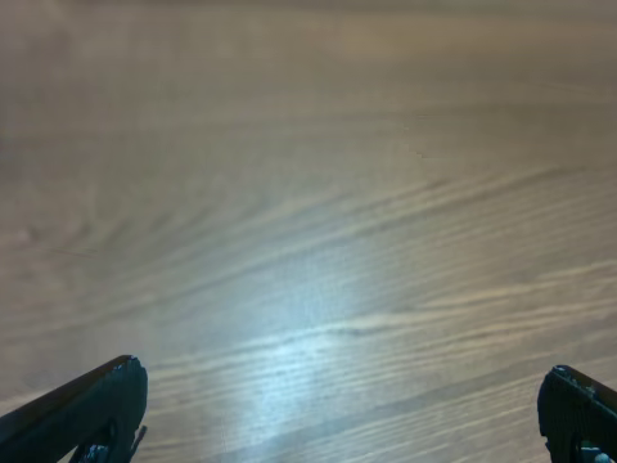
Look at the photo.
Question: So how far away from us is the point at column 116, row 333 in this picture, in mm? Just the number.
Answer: 319

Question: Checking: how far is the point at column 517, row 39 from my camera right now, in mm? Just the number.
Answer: 547

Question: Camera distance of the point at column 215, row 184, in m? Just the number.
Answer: 0.383

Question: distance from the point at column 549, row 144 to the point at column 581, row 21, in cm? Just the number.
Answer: 27.4

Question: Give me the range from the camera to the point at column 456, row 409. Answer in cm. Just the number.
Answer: 33.7

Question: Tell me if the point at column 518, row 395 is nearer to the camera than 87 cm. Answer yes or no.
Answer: yes

